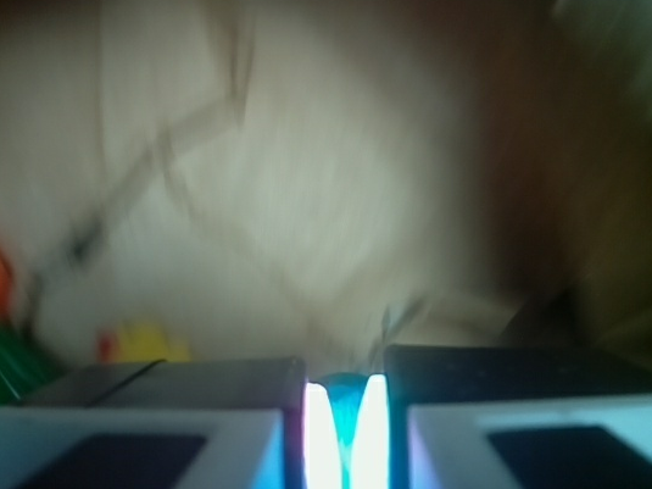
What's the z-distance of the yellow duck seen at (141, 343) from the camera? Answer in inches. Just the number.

4.9

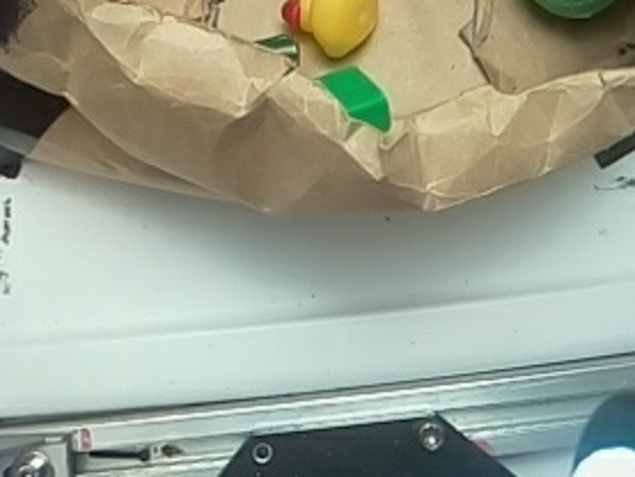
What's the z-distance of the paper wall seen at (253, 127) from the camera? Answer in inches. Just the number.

6.9

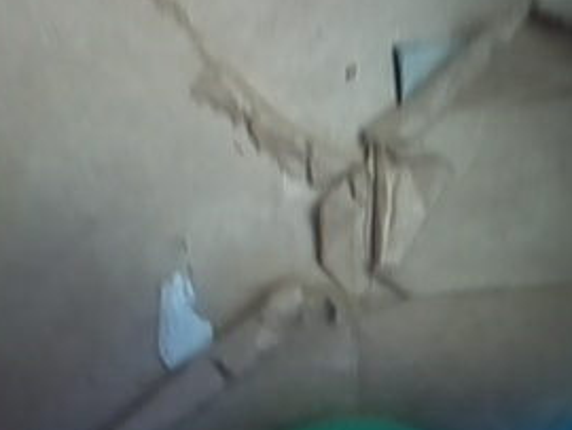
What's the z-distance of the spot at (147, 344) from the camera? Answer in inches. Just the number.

3.9

